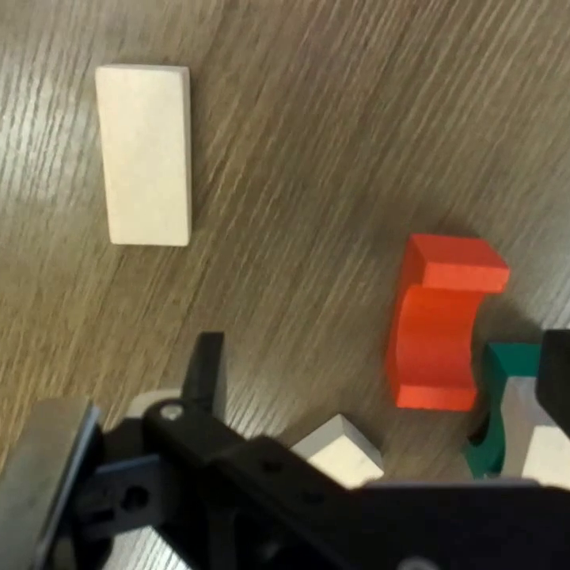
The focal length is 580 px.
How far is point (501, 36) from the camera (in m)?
0.194
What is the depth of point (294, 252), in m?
0.225
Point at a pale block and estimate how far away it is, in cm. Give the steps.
Pixel: (147, 153)
Endpoints: (142, 65), (145, 245)
Apparent size = √((145 − 142)² + (245 − 65)²) = 180 px
Actual size ≈ 6.0 cm
Distance = focal length × actual size / apparent size = 580 × 6.0 / 180 = 19.3 cm
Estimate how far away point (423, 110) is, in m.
0.204
